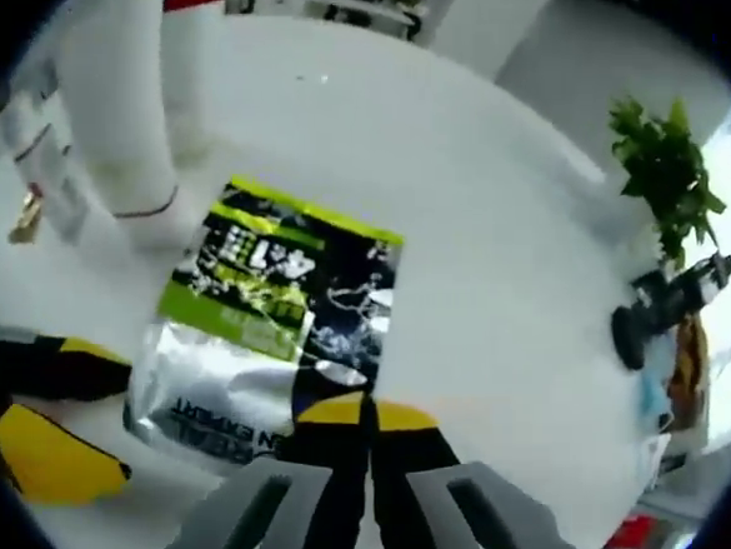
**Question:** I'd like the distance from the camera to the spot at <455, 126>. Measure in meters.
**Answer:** Estimated at 0.308 m.

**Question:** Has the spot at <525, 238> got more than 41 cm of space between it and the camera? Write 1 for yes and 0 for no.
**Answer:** 0

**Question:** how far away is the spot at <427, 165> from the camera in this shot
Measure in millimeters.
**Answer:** Estimated at 234 mm.

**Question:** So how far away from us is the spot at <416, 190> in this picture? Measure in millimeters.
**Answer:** Depth: 210 mm.

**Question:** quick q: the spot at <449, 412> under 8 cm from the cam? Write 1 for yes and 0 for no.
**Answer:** 0

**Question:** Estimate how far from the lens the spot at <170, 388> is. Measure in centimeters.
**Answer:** It's roughly 9.3 cm from the lens.

